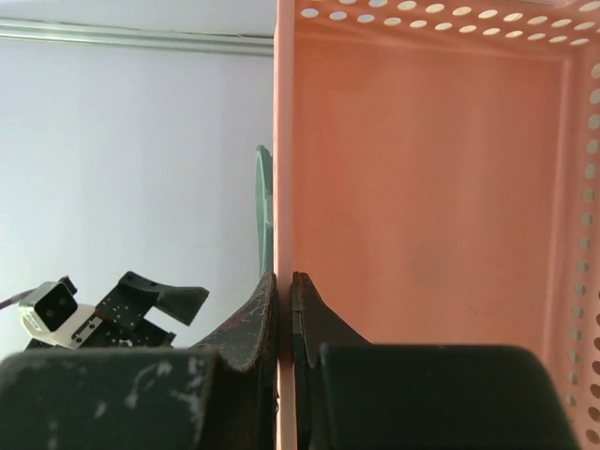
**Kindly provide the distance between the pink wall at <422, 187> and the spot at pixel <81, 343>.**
38.1 cm

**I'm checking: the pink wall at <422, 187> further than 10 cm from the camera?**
yes

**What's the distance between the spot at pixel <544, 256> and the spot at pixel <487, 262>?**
4.3 cm

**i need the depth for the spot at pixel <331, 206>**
21.2 cm

